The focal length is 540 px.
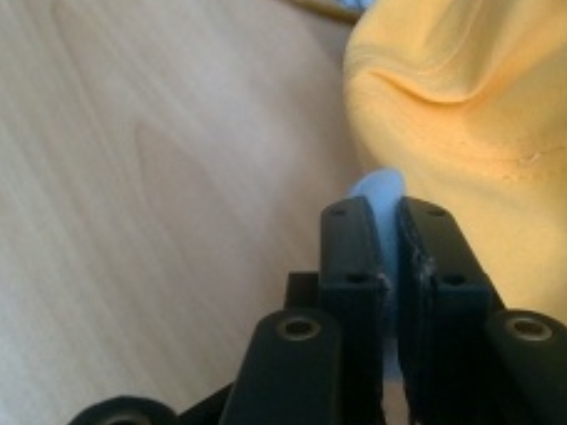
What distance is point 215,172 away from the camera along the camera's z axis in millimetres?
191

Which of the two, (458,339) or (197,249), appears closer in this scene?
(458,339)

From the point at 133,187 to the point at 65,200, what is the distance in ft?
0.07

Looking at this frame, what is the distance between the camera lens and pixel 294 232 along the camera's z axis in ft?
0.62

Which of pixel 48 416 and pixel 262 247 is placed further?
pixel 262 247

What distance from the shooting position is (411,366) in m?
0.08

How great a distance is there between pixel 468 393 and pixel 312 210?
0.391 feet

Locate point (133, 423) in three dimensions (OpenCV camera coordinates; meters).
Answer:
(-0.017, 0.024, 0.062)

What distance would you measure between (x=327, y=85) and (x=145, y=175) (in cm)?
8.1

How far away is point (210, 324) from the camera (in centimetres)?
16.9

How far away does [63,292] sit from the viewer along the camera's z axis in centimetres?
16.4

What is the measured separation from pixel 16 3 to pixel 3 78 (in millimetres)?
33

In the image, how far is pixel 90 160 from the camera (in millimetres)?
183

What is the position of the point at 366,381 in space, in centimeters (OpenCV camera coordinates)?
(1.3, 2.6, 8.1)

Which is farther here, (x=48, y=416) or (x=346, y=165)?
(x=346, y=165)

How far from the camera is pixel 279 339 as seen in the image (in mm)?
71

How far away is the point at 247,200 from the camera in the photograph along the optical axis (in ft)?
0.62

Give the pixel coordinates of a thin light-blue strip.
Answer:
(379, 187)
